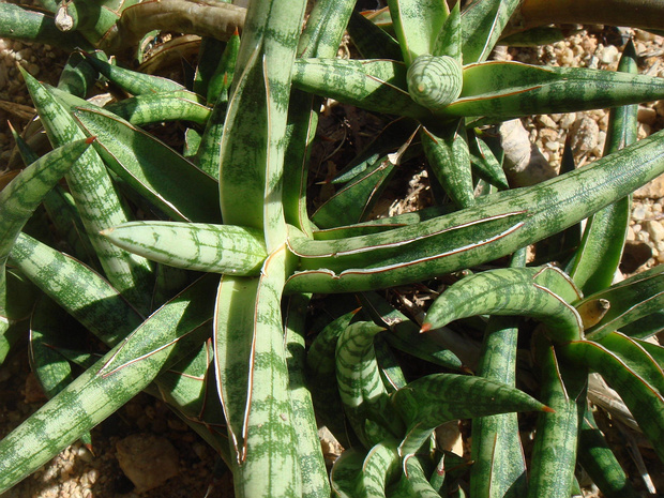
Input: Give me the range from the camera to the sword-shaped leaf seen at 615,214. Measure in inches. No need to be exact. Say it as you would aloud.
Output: Twenty-five inches
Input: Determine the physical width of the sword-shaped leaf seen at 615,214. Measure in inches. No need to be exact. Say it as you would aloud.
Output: One inch
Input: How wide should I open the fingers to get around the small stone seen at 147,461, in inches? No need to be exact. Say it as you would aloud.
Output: Two inches
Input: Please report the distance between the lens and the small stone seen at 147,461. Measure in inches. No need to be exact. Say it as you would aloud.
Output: Twenty-six inches
